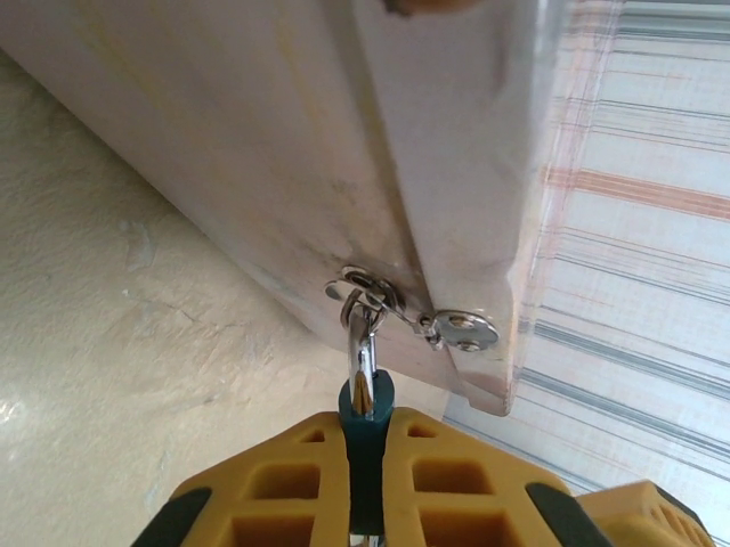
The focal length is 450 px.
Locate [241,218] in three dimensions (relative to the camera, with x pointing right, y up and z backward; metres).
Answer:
(-0.025, 0.011, -0.093)

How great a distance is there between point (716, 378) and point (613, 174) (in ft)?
0.98

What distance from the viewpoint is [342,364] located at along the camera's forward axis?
0.26 metres

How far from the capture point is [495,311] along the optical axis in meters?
0.07

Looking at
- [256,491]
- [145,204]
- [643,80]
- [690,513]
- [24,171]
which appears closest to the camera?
[256,491]

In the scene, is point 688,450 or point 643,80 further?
point 643,80

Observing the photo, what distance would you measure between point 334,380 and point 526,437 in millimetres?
505

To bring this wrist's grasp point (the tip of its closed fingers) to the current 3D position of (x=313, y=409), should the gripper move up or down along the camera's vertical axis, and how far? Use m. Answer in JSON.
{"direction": "down", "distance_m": 0.041}

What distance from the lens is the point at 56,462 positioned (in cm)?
11.3

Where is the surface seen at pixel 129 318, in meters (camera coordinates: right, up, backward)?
(-0.062, -0.013, -0.119)

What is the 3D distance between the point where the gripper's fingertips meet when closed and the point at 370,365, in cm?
1.8

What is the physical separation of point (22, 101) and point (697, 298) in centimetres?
71.6

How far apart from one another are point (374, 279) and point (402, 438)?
0.03 m

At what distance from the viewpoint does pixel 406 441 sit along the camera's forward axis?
7.7 cm

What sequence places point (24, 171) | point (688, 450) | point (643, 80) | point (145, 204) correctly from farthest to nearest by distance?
point (643, 80) > point (688, 450) > point (145, 204) > point (24, 171)

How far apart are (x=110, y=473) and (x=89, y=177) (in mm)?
88

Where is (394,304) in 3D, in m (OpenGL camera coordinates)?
(0.007, -0.007, -0.086)

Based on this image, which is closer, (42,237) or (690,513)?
(42,237)

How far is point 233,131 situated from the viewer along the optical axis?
0.06 metres

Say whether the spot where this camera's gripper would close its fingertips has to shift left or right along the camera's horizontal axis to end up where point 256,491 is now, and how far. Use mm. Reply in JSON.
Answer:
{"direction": "left", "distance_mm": 17}

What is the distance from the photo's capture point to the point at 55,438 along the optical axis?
111mm

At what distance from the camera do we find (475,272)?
65mm

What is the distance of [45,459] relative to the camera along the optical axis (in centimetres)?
11.0

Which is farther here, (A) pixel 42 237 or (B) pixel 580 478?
(B) pixel 580 478

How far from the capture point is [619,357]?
610 millimetres

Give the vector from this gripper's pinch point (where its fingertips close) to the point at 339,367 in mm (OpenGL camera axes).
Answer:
(-13, -21, -160)

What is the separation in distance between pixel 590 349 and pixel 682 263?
0.17 meters
